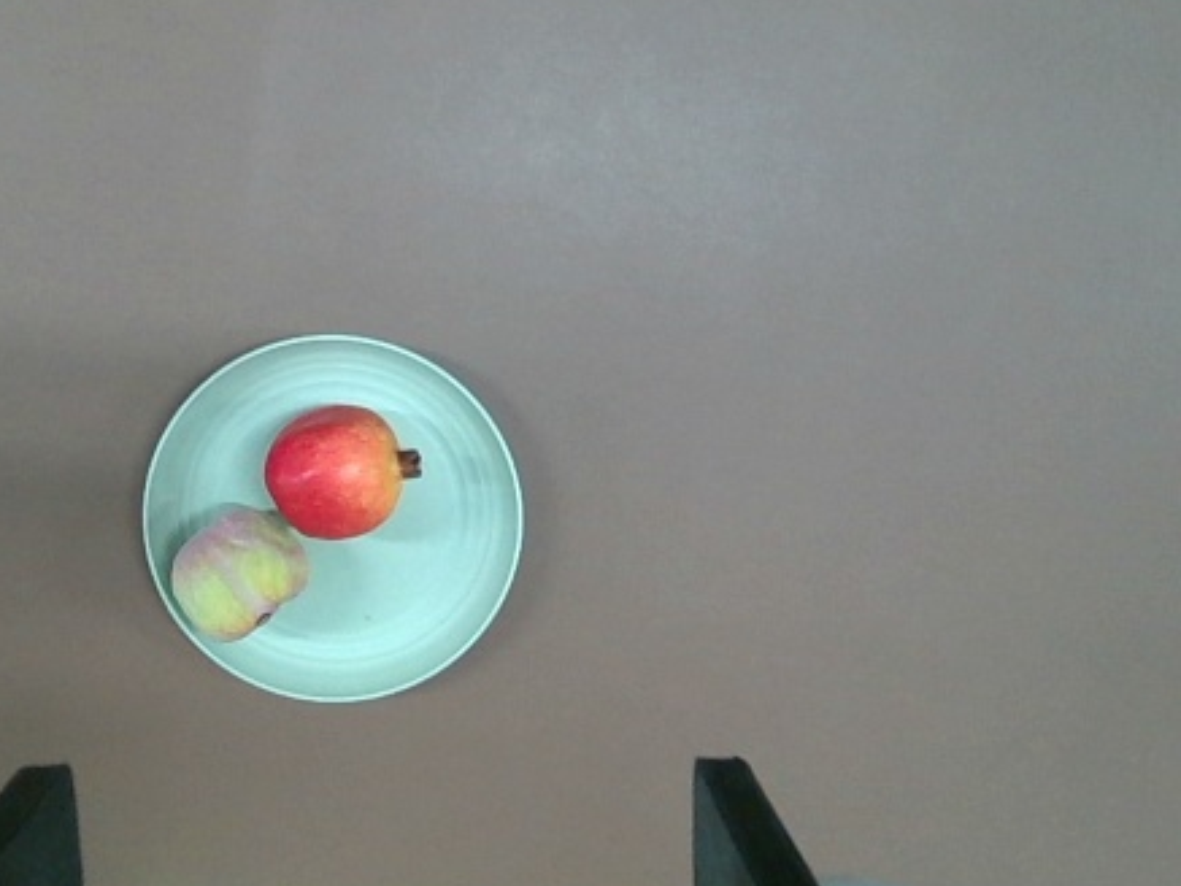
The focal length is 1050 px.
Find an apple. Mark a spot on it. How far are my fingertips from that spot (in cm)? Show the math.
Where the fingertips would meet: pixel (386, 782), depth ≈ 16.4 cm
Apple: pixel (336, 468), depth ≈ 55.1 cm
Ahead = object depth − fingertip depth = 55.1 − 16.4 = 38.7 cm
Right of the fingertips ≈ -5.2 cm
Down from the fingertips ≈ -2.4 cm
Distance = √(ahead² + right² + down²) = √(38.7² + (-5.2)² + (-2.4)²) = 39.1 cm
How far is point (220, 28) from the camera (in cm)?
59.4
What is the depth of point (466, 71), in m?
0.601
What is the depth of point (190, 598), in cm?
57.6
